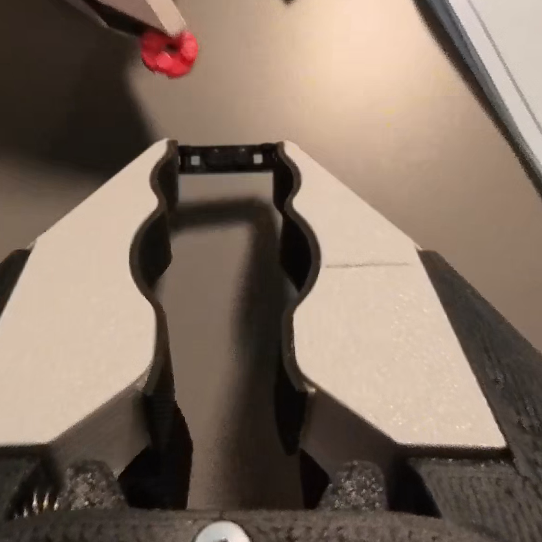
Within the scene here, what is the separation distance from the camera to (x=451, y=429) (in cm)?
7.1

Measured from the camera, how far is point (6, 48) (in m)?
0.173

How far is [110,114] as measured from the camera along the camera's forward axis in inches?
6.61

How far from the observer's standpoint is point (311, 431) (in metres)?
0.077

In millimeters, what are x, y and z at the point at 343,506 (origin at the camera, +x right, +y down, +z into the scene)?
(7, 25, 62)

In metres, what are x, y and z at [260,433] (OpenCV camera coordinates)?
(-0.004, 0.042, 0.148)

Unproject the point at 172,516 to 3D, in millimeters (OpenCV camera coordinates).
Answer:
(-10, 24, 57)

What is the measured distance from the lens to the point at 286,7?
17.9 centimetres

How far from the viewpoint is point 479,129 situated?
0.559 ft

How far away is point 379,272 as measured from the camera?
93 millimetres

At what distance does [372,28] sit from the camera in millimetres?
178

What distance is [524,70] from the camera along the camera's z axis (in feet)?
0.550
